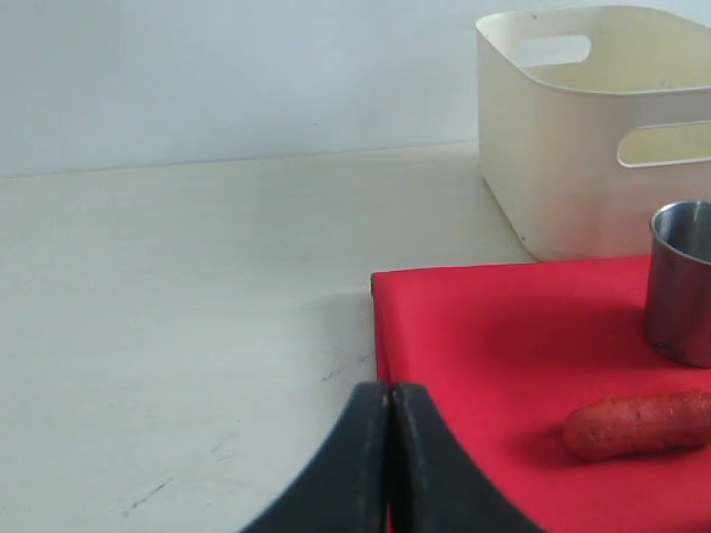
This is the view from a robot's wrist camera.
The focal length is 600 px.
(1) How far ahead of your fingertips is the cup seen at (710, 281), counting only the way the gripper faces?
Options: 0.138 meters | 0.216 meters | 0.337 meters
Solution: 0.216 meters
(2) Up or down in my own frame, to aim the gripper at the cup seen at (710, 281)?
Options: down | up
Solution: down
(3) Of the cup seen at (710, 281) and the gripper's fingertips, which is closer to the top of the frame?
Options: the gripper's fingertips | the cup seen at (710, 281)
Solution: the cup seen at (710, 281)
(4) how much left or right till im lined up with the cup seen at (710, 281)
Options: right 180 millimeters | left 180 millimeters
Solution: right 180 millimeters
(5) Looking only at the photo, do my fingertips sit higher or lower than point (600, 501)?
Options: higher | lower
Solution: higher
